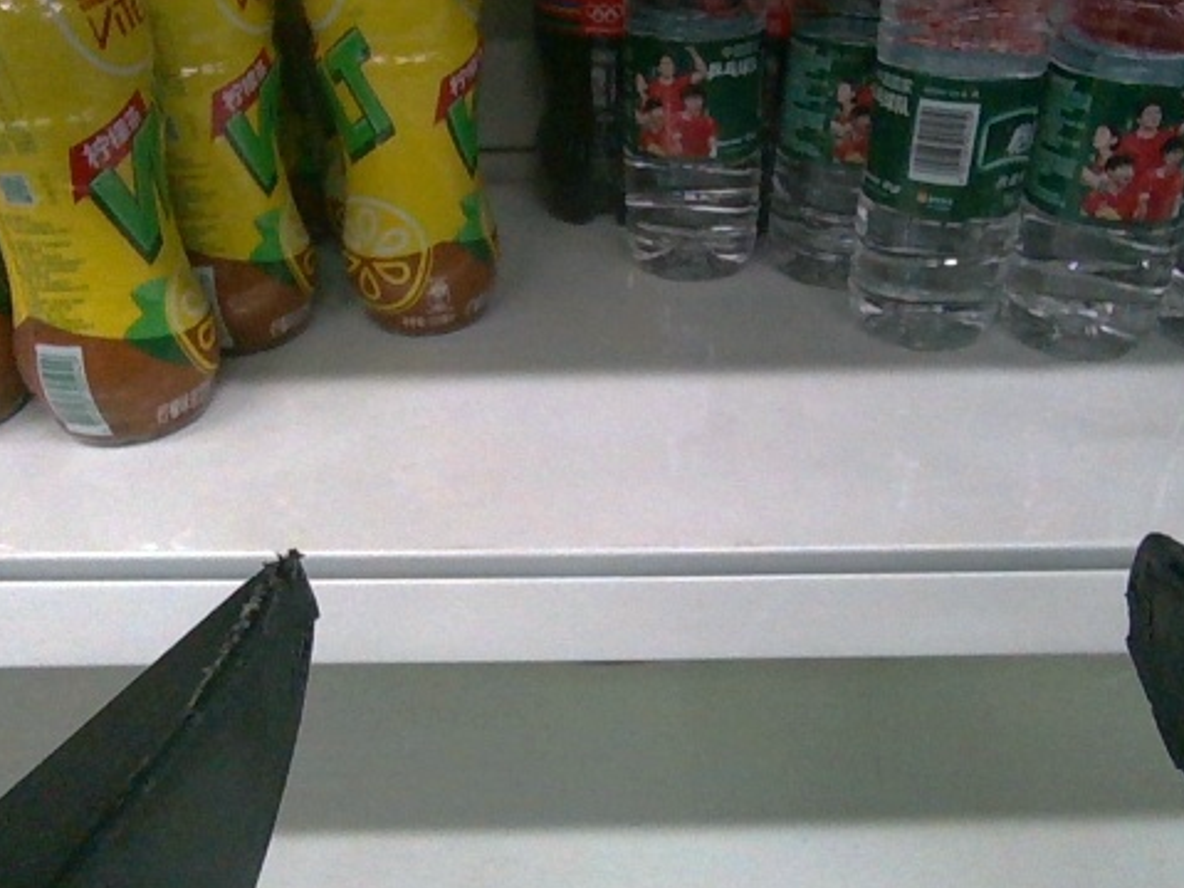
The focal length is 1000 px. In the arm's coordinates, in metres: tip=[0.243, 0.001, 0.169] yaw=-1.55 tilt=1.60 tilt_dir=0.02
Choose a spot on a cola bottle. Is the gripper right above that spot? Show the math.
Cola bottle: at (584, 8)
Spot straight below the gripper: below the picture
Error right in the picture ≈ -0.026 m
Error up in the picture ≈ 0.424 m
Picture right, in the arm's axes = (cos(yaw), sin(yaw)) = (cos(-1.55), sin(-1.55)) = (0.021, -1.000)
Picture up, in the arm's axes = (-sin(yaw), cos(yaw)) = (1.000, 0.021)
Move = error right · picture right + error up · picture up = -0.026 · (0.021, -1.000) + 0.424 · (1.000, 0.021) = (0.423, 0.035) m
New position = tip + move = (0.243, 0.001) + (0.423, 0.035) = (0.666, 0.036) m
Distance to move = √(0.423² + 0.035²) = 0.424 m
Lined up (within 0.02 m)? 0.424 ≥ 0.02, so no
